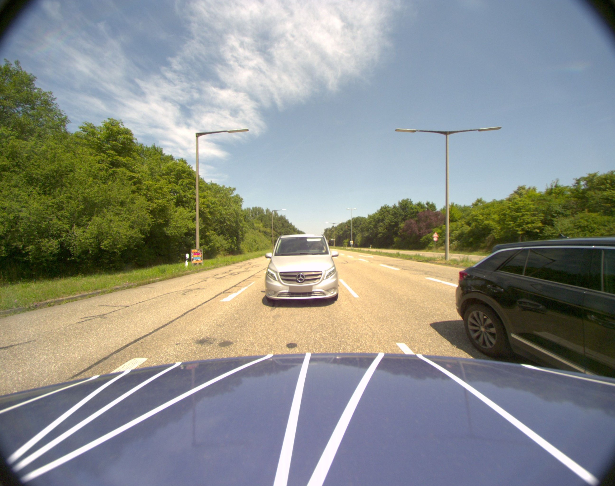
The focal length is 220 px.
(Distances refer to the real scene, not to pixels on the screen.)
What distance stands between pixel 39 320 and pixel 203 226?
59.1 ft

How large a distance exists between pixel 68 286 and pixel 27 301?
1.92m

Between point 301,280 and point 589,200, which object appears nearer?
point 301,280

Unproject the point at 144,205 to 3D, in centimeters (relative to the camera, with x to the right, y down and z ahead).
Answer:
(-944, -230, 1245)

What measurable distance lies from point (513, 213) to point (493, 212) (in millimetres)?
2034

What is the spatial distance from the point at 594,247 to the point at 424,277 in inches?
840

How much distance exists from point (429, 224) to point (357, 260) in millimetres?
30617

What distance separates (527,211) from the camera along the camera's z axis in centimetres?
2367

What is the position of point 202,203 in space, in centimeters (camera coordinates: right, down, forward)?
(-1031, -413, 2106)

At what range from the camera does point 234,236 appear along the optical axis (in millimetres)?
32325

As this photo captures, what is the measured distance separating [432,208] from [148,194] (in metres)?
49.3

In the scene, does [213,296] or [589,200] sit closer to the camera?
[213,296]

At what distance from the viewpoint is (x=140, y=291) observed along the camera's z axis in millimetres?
8176

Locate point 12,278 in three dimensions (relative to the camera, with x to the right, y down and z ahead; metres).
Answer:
(-13.14, 1.48, 9.57)

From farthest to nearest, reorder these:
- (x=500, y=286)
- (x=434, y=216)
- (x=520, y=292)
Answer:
1. (x=434, y=216)
2. (x=500, y=286)
3. (x=520, y=292)

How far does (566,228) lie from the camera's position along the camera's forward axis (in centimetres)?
2051

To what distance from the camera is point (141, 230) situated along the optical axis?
12082 millimetres

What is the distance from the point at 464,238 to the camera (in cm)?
3460

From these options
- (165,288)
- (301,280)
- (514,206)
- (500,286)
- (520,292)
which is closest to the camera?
(520,292)

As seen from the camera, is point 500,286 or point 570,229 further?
point 570,229

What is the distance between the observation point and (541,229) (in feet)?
79.2

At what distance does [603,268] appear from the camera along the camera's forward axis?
5.90 ft

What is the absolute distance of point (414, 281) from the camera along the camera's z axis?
8931mm
